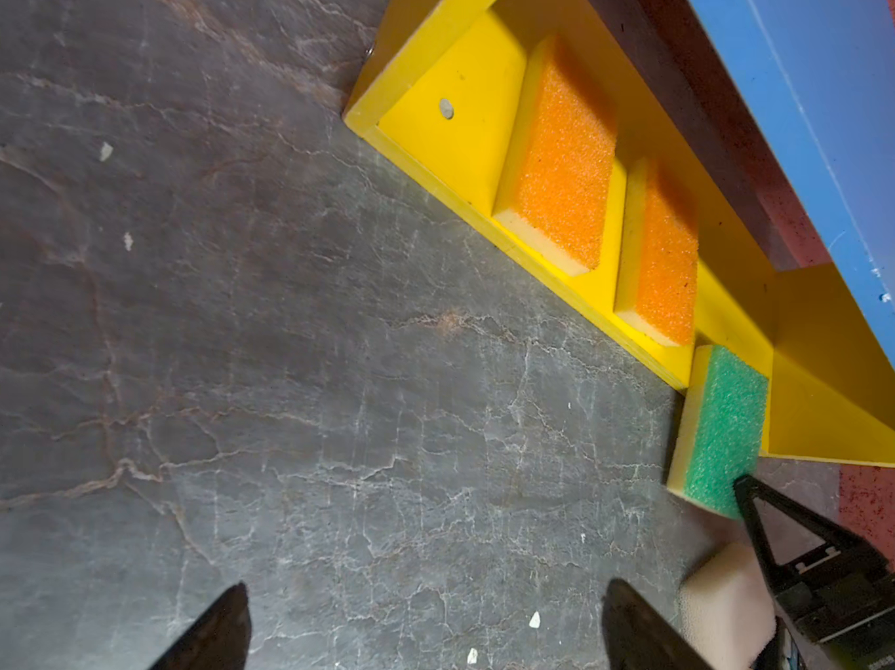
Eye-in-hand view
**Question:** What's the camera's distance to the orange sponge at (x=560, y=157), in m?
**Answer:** 0.249

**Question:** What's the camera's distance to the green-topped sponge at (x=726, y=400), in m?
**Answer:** 0.357

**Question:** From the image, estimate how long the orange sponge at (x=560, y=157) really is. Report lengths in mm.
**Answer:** 115

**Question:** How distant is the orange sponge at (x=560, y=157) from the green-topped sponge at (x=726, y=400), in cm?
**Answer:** 24.2

